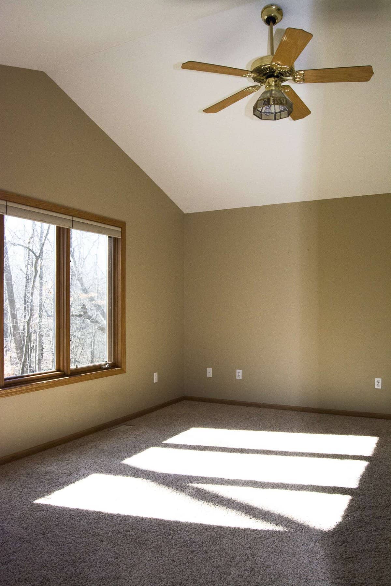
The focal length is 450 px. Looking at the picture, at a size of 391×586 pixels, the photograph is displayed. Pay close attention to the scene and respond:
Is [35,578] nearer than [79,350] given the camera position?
Yes

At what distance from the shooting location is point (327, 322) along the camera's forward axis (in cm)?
477

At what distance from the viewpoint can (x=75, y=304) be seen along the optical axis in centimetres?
394

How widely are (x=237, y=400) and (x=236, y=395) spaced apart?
57 millimetres

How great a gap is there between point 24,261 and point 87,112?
1509mm

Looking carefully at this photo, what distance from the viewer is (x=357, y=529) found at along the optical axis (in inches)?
89.9

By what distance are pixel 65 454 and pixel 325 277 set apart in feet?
10.2

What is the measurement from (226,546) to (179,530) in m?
0.27

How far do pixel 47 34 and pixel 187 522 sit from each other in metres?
3.03

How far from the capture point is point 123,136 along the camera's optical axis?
14.0 feet

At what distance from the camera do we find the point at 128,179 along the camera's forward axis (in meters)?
4.52

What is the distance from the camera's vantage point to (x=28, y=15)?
2.56 meters

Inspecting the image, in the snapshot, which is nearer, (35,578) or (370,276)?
(35,578)

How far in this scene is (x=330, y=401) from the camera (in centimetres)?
474

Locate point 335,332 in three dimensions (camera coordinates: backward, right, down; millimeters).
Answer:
(-4730, 1485, 416)

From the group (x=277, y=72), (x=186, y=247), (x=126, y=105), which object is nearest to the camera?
(x=277, y=72)

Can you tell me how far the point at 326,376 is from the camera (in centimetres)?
477

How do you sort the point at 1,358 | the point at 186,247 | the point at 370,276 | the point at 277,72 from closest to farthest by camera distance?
the point at 277,72 < the point at 1,358 < the point at 370,276 < the point at 186,247

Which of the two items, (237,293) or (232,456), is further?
(237,293)

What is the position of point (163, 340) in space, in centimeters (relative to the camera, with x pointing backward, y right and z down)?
(-507, -37, 54)

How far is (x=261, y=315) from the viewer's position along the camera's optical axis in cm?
510

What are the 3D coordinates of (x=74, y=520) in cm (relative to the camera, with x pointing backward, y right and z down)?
(-236, -64, 120)

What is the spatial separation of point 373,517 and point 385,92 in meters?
2.88
